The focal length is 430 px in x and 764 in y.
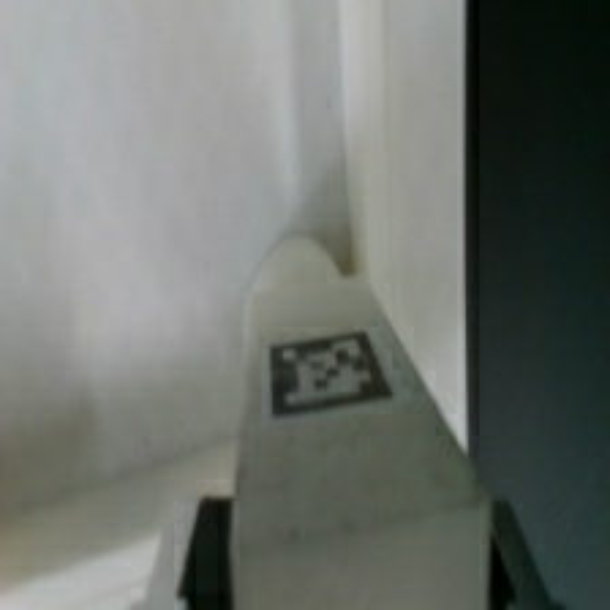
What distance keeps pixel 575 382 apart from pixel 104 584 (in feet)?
0.546

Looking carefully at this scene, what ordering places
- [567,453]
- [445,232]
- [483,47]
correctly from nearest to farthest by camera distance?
[445,232] < [483,47] < [567,453]

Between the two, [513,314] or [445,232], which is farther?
[513,314]

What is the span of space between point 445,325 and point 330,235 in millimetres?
39

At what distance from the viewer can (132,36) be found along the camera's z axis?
4.80 inches

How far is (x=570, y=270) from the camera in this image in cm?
15.6

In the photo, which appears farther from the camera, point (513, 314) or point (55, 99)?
point (513, 314)

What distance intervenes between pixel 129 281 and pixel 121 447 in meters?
0.032

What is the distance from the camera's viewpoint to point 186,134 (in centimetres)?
12.8

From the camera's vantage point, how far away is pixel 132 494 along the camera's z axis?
135 mm

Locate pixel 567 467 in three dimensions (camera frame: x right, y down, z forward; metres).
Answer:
(0.102, 0.037, 0.170)

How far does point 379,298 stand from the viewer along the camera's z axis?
0.117 metres

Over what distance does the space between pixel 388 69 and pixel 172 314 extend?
77 mm

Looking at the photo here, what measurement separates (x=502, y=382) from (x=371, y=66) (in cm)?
9.1

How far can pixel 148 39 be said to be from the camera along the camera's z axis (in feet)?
0.402

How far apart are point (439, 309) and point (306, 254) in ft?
0.133

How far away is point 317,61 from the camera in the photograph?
129 millimetres

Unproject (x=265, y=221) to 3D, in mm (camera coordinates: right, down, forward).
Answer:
(-14, -14, 135)

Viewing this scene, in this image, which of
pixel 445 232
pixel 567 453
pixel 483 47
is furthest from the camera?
pixel 567 453

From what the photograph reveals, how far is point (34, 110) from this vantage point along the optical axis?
0.398 ft

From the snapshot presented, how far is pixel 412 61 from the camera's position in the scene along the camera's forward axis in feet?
0.354

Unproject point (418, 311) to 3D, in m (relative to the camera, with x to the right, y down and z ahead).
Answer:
(0.030, 0.002, 0.119)

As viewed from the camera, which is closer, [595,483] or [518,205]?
[518,205]
